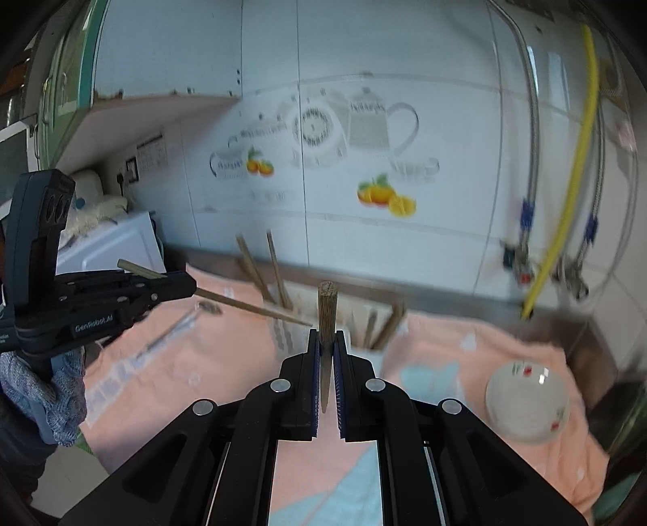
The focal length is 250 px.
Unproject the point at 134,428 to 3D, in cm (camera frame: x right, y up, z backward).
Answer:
(-32.9, -26.6, -27.6)

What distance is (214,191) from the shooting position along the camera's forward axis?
0.510 metres

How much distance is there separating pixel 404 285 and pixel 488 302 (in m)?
0.165

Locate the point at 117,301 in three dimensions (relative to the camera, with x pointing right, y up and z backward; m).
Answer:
(-0.121, -0.015, -0.110)

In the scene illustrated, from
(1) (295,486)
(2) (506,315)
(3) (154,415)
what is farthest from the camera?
(2) (506,315)

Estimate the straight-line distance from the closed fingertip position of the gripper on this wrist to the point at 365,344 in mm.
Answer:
213

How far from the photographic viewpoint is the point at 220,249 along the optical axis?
593mm

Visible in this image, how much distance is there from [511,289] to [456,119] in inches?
12.12

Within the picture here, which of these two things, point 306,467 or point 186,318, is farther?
point 186,318

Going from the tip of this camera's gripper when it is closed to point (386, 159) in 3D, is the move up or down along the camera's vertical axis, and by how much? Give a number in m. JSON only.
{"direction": "up", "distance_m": 0.219}

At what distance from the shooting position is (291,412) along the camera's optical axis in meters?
0.068

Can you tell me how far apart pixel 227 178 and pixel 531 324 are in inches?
27.04

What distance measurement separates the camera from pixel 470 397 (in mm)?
335

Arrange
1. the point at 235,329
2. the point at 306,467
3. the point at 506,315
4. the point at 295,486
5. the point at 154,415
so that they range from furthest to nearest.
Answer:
the point at 235,329
the point at 506,315
the point at 154,415
the point at 306,467
the point at 295,486

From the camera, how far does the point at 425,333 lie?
0.433 metres

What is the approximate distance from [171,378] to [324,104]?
1.846 ft

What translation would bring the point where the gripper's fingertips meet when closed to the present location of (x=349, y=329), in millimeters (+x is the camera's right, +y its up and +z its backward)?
(39, -46, -242)

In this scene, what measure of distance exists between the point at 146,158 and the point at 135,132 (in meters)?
0.149

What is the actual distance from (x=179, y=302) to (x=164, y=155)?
398mm

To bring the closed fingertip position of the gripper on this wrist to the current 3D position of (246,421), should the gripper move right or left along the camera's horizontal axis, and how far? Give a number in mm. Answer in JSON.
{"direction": "left", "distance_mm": 23}

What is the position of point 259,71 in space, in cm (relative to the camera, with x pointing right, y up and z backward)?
(-11.7, 37.8, -33.5)

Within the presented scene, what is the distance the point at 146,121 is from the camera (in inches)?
13.25

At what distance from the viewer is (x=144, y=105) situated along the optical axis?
0.232 m

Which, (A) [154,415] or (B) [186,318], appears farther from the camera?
(B) [186,318]

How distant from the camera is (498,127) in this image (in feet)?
0.827

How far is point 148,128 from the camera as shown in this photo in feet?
1.396

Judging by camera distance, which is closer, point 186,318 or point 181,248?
point 186,318
